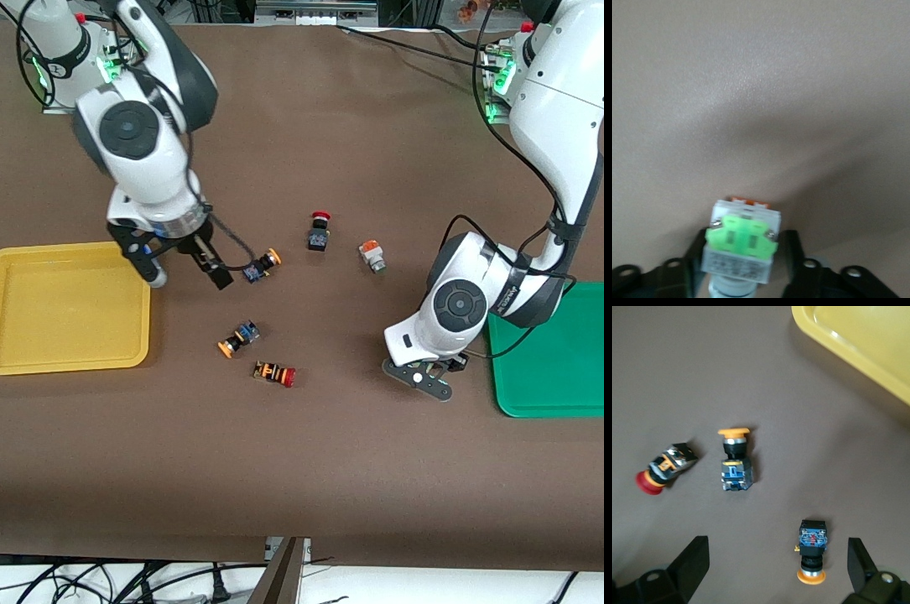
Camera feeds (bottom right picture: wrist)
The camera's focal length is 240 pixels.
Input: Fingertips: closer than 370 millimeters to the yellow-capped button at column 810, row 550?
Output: Yes.
